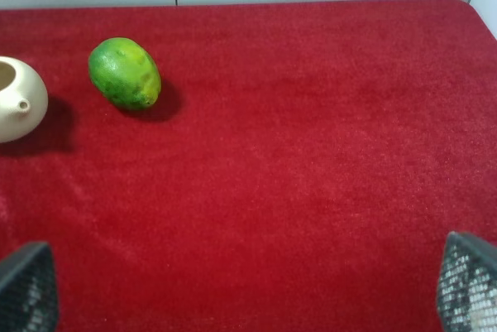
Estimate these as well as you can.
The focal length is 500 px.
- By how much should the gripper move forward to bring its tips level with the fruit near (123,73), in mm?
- 383 millimeters.
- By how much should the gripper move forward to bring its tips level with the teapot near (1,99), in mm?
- 338 millimeters.
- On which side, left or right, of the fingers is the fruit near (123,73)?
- Left.
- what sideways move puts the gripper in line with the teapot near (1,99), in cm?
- Left: 19.9 centimeters.
